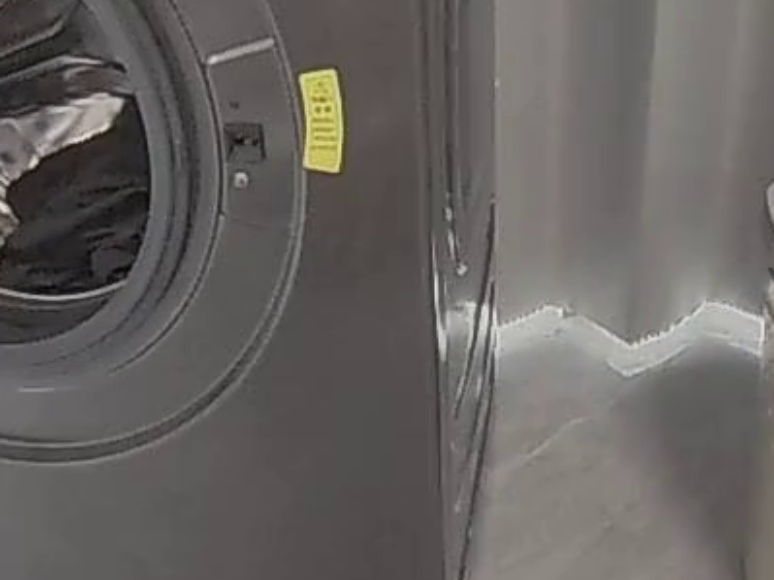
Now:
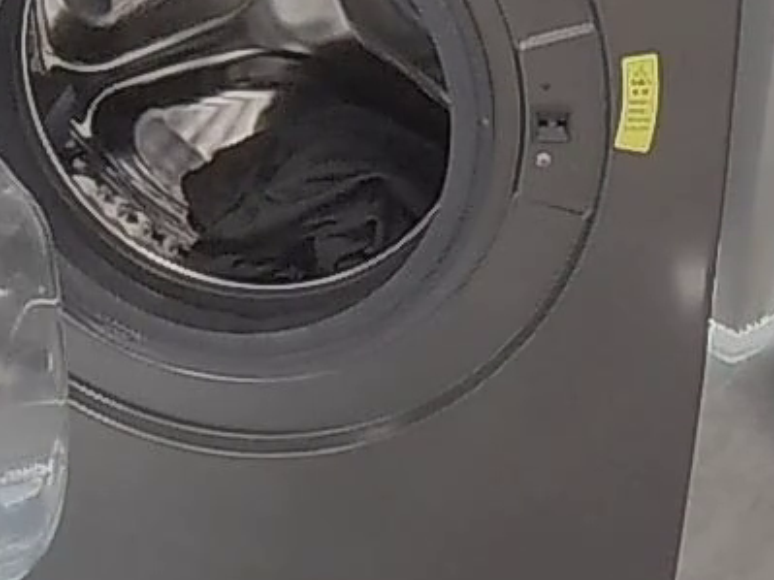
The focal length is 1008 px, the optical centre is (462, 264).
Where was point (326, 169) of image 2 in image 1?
[107, 180]
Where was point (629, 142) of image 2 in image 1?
[319, 162]
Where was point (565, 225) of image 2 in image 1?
[271, 246]
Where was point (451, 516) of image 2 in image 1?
[207, 535]
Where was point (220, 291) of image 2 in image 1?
out of view
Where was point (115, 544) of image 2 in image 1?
out of view
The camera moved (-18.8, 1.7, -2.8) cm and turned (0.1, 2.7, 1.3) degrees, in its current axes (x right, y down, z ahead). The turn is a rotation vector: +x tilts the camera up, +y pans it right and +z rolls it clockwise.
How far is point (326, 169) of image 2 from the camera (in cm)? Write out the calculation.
Match in image 1: (107, 180)
Lens distortion: too large to triangulate
Depth ≈ 70.4 cm
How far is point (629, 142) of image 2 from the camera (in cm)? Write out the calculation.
Match in image 1: (319, 162)
Lens distortion: small
Corrected for the turn = (319, 162) rotated by (-0.1, -2.7, -1.3) degrees = (268, 167)
Shift in x = 268 - 629 = -361 px
Pixels from centre = 268 - 462 = -194 px
Depth = (focal length × move right - pixels from centre × move ahead) / shift = (1008 × (-18.8) - (-194) × (-2.8)) / (-361) = (-18950.4 - 543.2) / (-361) = -19493.6 / (-361) = 54.0 cm
